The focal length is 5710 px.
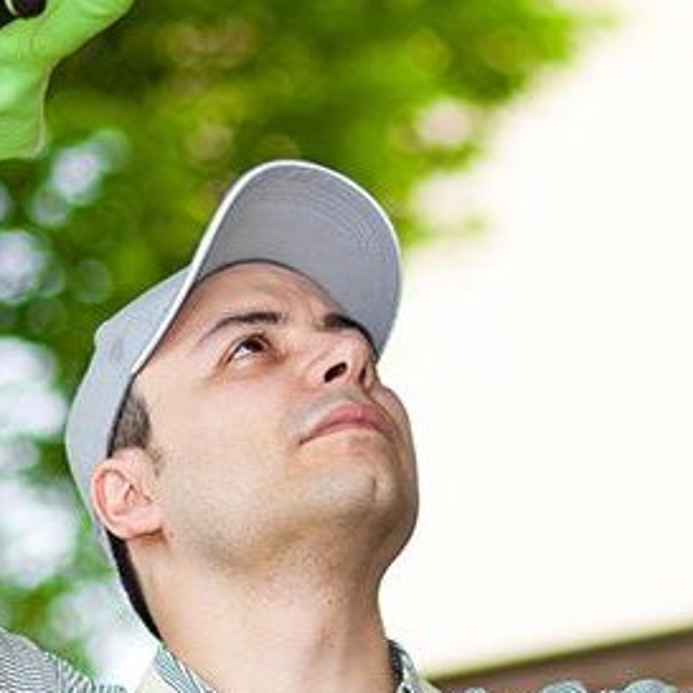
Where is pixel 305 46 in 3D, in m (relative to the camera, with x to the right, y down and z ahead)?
(-0.12, -0.87, 16.62)

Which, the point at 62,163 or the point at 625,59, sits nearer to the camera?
the point at 62,163

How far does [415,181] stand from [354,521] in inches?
494

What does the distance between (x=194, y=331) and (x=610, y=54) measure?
1470 cm

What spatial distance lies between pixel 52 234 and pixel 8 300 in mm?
375

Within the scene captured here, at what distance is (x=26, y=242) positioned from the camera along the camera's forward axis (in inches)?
629

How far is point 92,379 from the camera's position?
555 cm

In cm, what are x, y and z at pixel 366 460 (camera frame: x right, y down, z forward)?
(2, 10, 507)

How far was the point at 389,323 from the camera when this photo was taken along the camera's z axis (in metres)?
5.89

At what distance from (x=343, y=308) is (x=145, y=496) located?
54 centimetres

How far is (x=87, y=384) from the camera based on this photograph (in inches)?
218

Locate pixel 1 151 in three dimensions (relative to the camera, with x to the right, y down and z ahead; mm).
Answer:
(-270, -153, 4464)

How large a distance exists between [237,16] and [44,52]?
11904mm

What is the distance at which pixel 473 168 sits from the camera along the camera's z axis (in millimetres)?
18622

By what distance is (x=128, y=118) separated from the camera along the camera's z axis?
15730 millimetres

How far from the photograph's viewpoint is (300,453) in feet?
16.8

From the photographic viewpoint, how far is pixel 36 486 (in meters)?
16.9

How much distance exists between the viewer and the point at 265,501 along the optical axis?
509cm

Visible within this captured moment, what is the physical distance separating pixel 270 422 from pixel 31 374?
11.2 m
